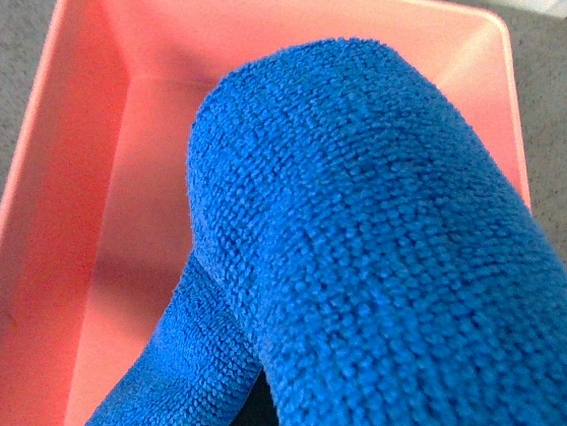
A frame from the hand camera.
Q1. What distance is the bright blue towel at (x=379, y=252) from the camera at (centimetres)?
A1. 6.3

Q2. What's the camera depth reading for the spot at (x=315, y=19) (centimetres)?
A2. 25.5

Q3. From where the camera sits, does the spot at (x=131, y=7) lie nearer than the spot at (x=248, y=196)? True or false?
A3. false

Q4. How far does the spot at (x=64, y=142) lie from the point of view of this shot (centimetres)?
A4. 20.8

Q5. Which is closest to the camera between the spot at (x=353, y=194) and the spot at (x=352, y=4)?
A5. spot at (x=353, y=194)

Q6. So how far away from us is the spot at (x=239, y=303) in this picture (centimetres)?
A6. 7.5

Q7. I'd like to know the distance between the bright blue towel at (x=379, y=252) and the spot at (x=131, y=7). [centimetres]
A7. 25.4

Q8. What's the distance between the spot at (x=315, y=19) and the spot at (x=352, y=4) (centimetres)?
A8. 2.4

